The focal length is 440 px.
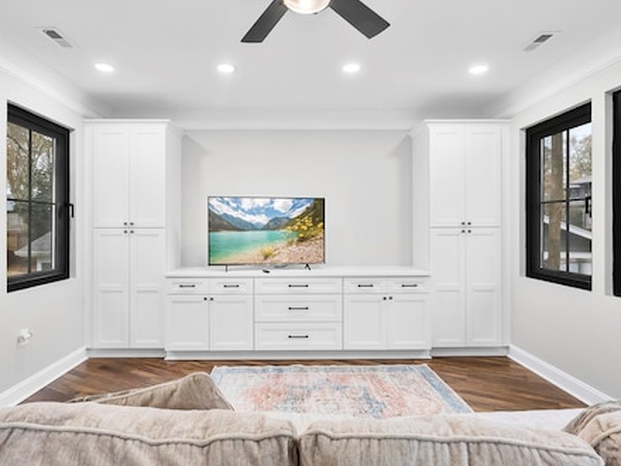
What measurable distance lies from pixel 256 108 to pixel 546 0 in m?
2.75

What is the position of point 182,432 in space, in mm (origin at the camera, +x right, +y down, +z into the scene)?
(-233, 362, 803)

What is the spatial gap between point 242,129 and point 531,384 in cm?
349

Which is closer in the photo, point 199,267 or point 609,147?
point 609,147

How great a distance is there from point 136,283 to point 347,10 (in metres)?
3.11

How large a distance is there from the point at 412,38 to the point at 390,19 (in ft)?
1.12

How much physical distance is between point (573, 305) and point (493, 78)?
1.89 meters

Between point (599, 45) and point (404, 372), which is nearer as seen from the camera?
point (599, 45)

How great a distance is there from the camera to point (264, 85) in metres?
3.75

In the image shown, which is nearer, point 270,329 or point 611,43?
point 611,43

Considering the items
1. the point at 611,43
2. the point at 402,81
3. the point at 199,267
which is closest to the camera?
the point at 611,43

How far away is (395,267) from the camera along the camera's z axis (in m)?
4.65

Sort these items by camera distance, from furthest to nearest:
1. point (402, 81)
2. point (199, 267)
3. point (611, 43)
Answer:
1. point (199, 267)
2. point (402, 81)
3. point (611, 43)

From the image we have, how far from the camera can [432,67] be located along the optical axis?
3.39 metres

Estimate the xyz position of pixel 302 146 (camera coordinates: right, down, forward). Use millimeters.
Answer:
(-87, -924, 4670)

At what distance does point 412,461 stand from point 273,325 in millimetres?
3392

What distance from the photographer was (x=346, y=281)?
412 centimetres

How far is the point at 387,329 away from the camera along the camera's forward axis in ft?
13.5

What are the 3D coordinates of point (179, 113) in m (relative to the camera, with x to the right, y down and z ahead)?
(-1.34, -1.22, 4.45)

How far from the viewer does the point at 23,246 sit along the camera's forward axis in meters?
3.34

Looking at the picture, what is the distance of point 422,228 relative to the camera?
4339mm

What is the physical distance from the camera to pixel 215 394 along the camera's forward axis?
3.36ft

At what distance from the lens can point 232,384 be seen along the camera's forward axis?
3436 millimetres
